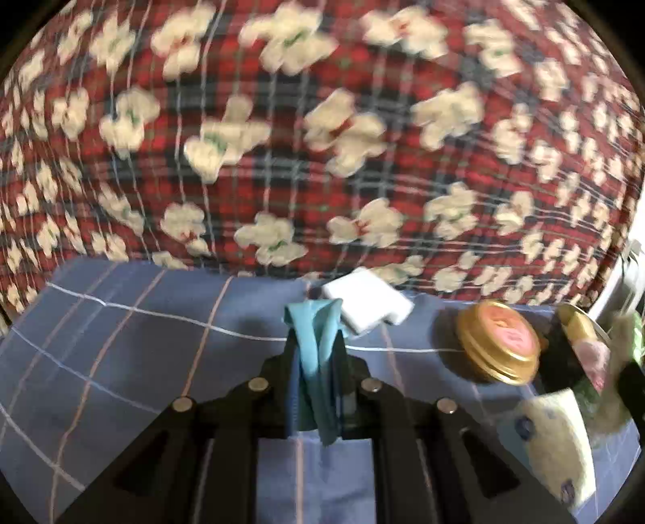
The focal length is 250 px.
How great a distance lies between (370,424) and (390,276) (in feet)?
0.814

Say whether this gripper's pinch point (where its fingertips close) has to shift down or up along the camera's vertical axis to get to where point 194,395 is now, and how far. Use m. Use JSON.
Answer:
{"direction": "down", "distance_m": 0.058}

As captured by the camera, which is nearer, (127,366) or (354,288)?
(127,366)

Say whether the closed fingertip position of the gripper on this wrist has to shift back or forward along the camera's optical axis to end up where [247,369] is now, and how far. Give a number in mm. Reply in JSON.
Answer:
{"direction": "forward", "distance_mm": 57}

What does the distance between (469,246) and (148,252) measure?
1.381 ft

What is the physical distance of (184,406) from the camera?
0.218 feet

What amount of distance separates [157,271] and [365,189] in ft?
0.857

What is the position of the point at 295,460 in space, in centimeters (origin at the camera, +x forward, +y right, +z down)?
(13.1, -1.4, 12.4)

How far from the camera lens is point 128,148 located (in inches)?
6.59

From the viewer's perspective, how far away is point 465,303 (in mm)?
330

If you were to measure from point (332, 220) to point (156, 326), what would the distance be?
204mm

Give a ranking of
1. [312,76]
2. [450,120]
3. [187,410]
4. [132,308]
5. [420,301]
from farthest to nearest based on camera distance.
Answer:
[420,301]
[132,308]
[450,120]
[312,76]
[187,410]

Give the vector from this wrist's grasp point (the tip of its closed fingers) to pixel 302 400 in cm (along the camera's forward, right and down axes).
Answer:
(-3.2, -0.5, 2.0)

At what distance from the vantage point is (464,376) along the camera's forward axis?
0.211 metres

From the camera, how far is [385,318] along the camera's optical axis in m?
0.259

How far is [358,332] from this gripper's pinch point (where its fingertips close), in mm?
101

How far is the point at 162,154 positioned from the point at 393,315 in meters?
0.285

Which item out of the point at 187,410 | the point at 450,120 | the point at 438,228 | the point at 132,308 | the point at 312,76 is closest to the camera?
the point at 187,410

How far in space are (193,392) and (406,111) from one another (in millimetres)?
292

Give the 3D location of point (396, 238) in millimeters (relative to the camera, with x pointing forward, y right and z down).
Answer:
(259, 89, -40)

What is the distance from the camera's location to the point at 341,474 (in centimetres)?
12.5

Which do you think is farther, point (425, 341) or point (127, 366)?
point (425, 341)

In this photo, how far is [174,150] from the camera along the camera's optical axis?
0.179 m

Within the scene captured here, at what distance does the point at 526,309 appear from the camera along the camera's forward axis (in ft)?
1.135

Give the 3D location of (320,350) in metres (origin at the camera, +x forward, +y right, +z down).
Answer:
(0.106, 0.002, 0.034)

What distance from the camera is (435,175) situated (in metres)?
0.212

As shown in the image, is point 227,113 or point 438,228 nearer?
point 227,113
